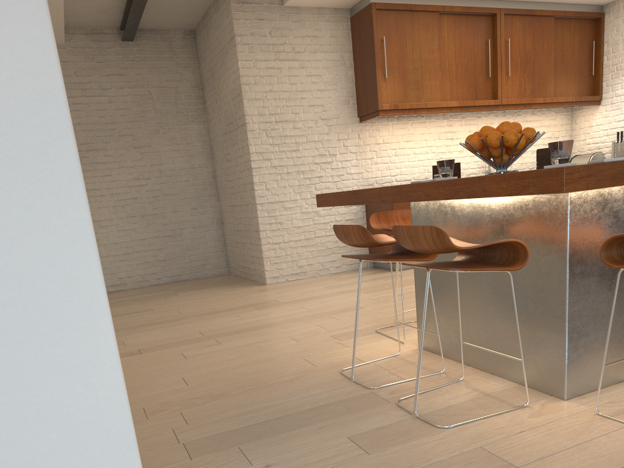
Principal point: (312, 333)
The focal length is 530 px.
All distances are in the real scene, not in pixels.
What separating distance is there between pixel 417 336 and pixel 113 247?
4.71 meters

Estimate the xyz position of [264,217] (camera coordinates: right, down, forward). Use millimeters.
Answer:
(-513, -1251, 5770)

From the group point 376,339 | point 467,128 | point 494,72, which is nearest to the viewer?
point 376,339

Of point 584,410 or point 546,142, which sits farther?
point 546,142

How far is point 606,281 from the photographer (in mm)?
2130

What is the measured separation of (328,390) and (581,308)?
3.78ft

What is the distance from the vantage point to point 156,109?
6548mm

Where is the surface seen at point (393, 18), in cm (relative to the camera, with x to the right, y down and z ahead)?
(84, -325, 550)

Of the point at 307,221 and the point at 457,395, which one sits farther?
the point at 307,221

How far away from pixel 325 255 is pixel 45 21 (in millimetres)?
5128

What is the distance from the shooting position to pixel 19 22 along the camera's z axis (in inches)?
41.8

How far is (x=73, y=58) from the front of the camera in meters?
6.09

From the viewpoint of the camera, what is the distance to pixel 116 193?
6.54m

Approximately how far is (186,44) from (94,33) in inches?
41.5

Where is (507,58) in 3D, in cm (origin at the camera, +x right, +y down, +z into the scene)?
(227, -319, 616)

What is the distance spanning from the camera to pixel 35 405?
1.21 m

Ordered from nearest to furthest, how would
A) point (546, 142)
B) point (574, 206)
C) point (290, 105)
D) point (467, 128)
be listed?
point (574, 206) → point (290, 105) → point (467, 128) → point (546, 142)

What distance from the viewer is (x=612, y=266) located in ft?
6.05

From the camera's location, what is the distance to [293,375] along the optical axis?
2.83m

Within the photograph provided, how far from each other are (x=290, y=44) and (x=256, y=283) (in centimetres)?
255

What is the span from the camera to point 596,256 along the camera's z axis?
6.83 feet

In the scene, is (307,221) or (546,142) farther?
(546,142)

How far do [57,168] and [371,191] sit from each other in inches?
61.9
